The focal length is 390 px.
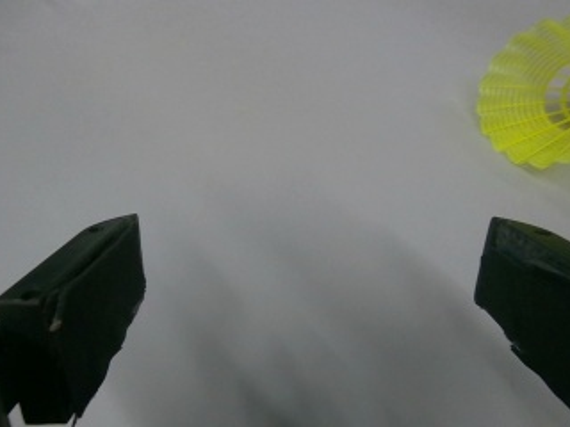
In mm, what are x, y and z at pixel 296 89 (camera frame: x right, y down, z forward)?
(7, -72, 226)

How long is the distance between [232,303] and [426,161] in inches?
4.66

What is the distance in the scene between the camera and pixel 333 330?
0.484 feet

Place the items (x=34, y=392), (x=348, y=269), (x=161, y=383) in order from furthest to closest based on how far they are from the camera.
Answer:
1. (x=348, y=269)
2. (x=161, y=383)
3. (x=34, y=392)

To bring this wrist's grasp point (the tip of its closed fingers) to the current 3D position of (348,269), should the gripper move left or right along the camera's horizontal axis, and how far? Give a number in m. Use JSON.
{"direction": "right", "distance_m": 0.022}

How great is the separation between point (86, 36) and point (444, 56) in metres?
0.236

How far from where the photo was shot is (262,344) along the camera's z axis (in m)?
0.144

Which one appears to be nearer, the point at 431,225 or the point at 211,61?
the point at 431,225

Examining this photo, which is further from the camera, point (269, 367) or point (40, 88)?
point (40, 88)

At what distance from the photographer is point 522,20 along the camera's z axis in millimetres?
268

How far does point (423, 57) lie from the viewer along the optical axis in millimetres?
244

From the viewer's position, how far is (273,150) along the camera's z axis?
19.9 cm

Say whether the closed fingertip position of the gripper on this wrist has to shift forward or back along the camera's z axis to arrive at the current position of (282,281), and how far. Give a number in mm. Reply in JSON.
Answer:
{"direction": "forward", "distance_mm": 46}

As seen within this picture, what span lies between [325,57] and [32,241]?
0.191 metres

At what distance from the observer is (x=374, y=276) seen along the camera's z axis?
160 mm

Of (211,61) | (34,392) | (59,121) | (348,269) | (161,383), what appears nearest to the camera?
(34,392)

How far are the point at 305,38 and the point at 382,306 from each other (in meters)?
0.185

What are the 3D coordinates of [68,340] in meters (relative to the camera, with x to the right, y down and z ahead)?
(-0.036, 0.021, 0.062)

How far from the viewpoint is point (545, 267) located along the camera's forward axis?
0.240ft

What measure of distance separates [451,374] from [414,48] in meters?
0.197

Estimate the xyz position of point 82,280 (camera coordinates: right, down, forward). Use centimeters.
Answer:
(-3.5, 1.2, 6.6)

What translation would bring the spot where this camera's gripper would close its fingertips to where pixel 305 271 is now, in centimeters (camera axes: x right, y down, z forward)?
(0.4, 1.8, 4.9)

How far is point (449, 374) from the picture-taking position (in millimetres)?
139

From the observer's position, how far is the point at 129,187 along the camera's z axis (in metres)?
0.184

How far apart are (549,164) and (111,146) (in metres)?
0.217

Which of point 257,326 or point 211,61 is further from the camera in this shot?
point 211,61

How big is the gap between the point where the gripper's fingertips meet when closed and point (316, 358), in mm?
55
